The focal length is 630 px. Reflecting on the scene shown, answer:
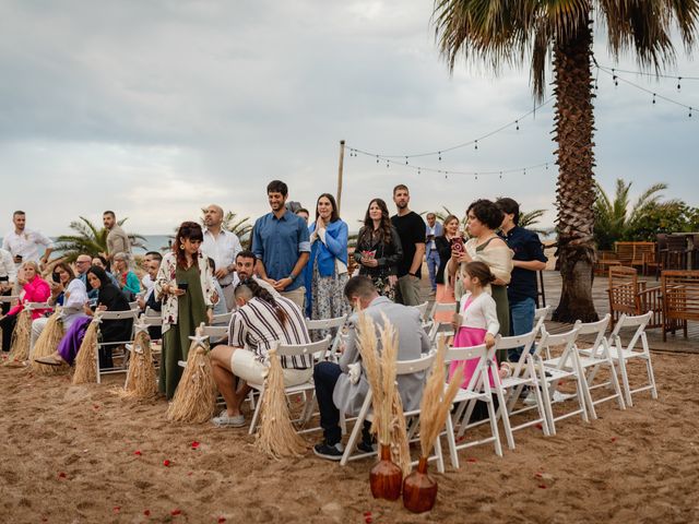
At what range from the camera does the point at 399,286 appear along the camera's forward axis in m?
6.92

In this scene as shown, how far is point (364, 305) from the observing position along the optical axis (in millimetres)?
4102

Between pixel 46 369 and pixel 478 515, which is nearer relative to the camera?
pixel 478 515

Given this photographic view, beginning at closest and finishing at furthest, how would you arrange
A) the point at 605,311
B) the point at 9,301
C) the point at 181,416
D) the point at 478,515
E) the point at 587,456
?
the point at 478,515 < the point at 587,456 < the point at 181,416 < the point at 9,301 < the point at 605,311

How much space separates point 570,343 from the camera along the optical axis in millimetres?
4797

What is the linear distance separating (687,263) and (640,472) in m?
13.8

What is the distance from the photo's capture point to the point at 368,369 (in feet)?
11.4

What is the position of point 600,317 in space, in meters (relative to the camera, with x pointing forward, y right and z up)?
(10.21, 4.05, -0.89)

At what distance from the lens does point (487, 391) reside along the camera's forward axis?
13.5ft

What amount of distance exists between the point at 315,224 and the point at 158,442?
299cm

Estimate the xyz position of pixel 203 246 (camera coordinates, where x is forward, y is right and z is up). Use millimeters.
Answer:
(6727, -1552, 169)

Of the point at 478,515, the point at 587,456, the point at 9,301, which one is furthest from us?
the point at 9,301

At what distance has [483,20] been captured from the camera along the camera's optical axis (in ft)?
30.3

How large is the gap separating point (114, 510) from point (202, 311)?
241 centimetres

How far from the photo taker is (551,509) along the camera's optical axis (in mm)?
3398

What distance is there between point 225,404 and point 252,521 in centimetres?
240

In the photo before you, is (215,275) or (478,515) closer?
(478,515)

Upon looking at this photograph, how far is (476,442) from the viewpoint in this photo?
4.15 m

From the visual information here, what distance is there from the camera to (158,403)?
5.81m

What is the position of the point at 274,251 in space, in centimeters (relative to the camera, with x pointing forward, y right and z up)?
(626, -74, 10)

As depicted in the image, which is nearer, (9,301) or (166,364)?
(166,364)

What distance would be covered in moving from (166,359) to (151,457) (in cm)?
155

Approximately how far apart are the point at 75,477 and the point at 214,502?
1059 mm
